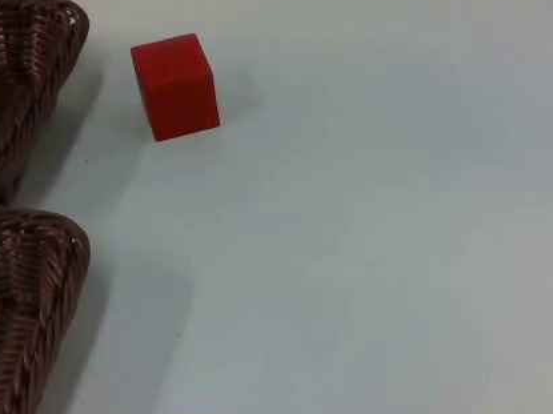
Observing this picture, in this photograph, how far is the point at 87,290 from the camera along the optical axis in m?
0.494

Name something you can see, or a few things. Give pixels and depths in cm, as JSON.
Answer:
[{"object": "red cube", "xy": [175, 87], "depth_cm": 55.7}]

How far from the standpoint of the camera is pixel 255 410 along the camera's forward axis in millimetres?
430

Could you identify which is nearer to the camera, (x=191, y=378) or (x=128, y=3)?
(x=191, y=378)

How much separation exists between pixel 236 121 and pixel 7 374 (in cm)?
24.9

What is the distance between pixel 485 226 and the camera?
510 mm

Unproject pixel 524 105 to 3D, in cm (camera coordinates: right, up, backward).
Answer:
(17.4, 7.1, -58.5)

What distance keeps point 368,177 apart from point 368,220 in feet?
0.126

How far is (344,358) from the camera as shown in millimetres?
449

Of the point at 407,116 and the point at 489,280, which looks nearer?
the point at 489,280

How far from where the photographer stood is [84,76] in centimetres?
64.4

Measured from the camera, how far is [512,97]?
0.593m

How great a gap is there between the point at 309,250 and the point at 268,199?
53mm

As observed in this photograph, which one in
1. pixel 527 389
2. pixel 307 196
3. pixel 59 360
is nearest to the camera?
pixel 527 389

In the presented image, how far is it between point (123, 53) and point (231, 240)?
0.226m

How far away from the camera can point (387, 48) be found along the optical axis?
2.110 ft

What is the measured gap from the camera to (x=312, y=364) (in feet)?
1.468

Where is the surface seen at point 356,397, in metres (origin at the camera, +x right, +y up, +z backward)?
(0.043, -0.102, -0.432)
